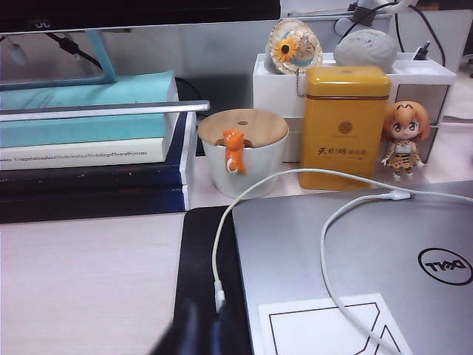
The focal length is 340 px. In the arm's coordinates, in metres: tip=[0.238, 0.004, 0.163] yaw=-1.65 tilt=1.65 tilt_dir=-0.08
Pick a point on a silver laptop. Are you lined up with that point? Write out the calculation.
Silver laptop: at (355, 259)
Where the gripper would land if lowered straight down: below the image
Gap right in the image ≈ 0.100 m
Gap up in the image ≈ 0.158 m
Image right, in the arm's axes = (cos(yaw), sin(yaw)) = (cos(-1.65), sin(-1.65)) = (-0.079, -0.997)
Image up, in the arm's axes = (-sin(yaw), cos(yaw)) = (0.997, -0.079)
Move = gap right · image right + gap up · image up = 0.100 · (-0.079, -0.997) + 0.158 · (0.997, -0.079) = (0.150, -0.112) m
Target = tip + move = (0.238, 0.004) + (0.150, -0.112) = (0.388, -0.108) m
Length of the move = √(0.150² + (-0.112)²) = 0.187 m
Lined up (within 0.02 m)? 0.187 ≥ 0.02, so no
